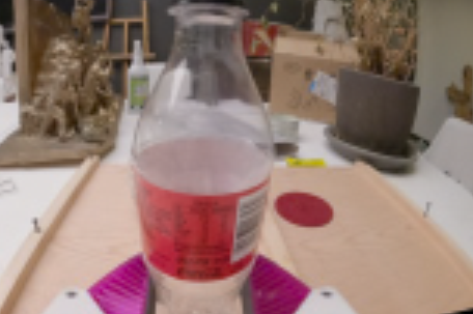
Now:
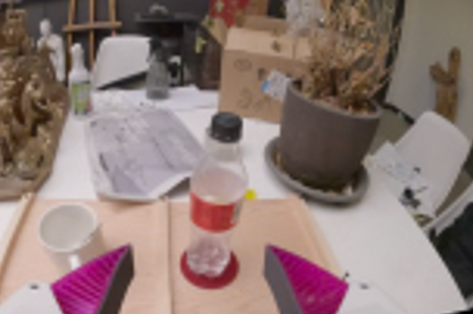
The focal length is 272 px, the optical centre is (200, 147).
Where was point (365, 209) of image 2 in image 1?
[419, 177]
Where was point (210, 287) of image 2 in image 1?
[310, 226]
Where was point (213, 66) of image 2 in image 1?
[260, 79]
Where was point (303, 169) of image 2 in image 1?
[363, 139]
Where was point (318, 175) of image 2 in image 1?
[377, 144]
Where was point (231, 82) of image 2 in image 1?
[281, 84]
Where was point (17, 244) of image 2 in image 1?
[79, 197]
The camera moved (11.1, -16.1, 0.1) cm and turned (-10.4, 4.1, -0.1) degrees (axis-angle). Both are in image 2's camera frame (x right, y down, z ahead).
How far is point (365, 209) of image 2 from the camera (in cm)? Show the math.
Match in image 1: (419, 177)
Lens distortion: too large to triangulate
Estimated depth: about 51.5 cm
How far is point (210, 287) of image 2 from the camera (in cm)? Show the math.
Match in image 1: (310, 226)
Lens distortion: too large to triangulate
Estimated depth: about 35.6 cm
